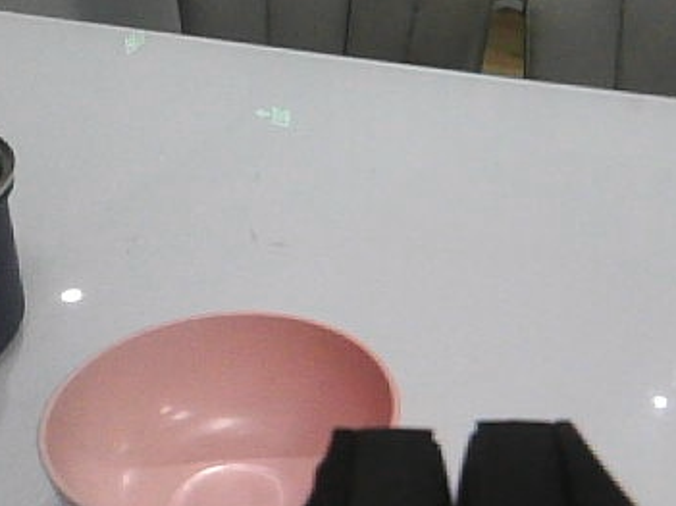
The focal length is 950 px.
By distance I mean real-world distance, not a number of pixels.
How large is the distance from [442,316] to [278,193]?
0.195 metres

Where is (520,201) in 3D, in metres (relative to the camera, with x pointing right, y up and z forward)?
(0.132, 0.038, 0.678)

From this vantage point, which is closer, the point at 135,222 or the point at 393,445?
the point at 393,445

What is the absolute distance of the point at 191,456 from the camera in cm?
41.6

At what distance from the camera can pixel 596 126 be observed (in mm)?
811

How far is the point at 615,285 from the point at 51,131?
0.463 meters

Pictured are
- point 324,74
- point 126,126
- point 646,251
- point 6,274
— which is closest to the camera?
point 6,274

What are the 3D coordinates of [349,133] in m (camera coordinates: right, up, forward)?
(0.010, 0.099, 0.790)

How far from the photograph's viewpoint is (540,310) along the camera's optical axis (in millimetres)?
548

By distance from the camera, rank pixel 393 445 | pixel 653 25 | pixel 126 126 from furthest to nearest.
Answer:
1. pixel 653 25
2. pixel 126 126
3. pixel 393 445

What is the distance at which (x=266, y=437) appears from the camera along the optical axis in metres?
0.431

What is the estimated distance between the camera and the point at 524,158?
0.745 meters

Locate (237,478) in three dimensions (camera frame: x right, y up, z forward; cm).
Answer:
(-4.2, -9.6, 41.5)

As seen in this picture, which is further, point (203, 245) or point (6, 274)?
point (203, 245)

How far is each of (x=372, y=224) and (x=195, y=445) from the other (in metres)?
0.263

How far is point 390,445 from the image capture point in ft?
0.346

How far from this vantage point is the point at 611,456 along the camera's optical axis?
0.436m

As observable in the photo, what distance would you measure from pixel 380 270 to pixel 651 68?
0.832 meters

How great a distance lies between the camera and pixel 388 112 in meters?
0.832

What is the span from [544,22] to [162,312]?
2.727ft

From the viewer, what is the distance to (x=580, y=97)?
2.873ft

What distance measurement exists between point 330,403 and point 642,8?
39.12 inches

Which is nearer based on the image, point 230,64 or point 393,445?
point 393,445
